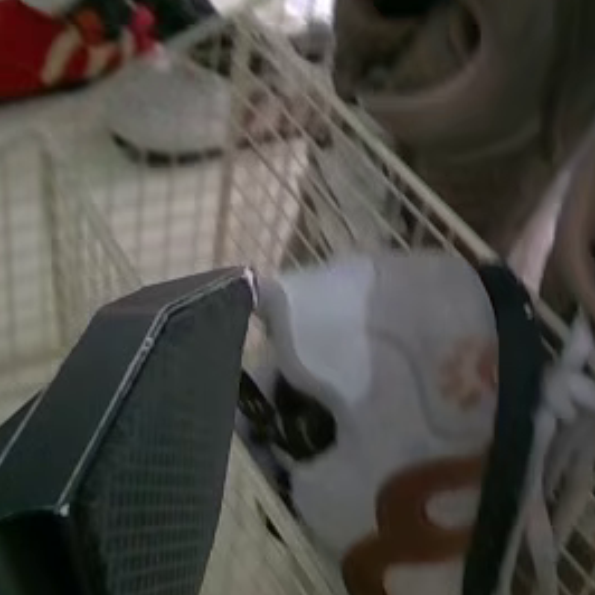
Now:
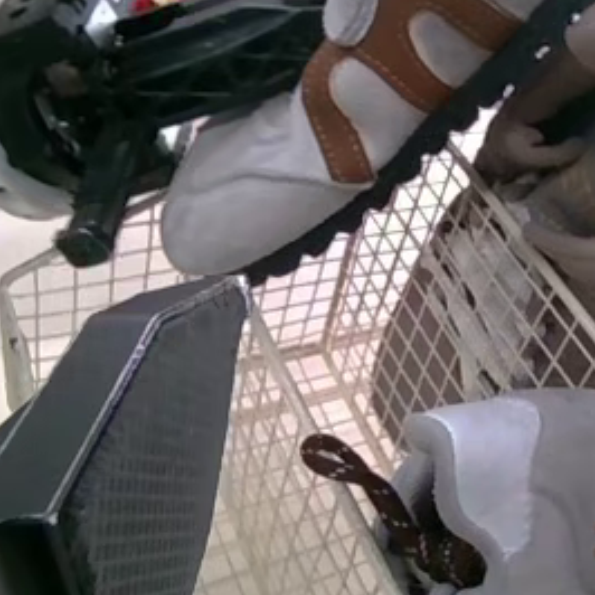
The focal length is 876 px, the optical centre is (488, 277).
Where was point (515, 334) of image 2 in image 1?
[377, 236]
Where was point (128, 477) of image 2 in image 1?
on the gripper
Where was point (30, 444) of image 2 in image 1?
on the gripper
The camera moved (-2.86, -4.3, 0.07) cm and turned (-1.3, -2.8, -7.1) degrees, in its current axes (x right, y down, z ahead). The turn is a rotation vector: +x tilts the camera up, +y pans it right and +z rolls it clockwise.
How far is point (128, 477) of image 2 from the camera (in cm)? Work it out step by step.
In image 1: it moves with the camera, so can't triangulate
Depth ≈ 6.9 cm
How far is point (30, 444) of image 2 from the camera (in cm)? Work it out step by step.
In image 1: it moves with the camera, so can't triangulate
Depth ≈ 6.5 cm
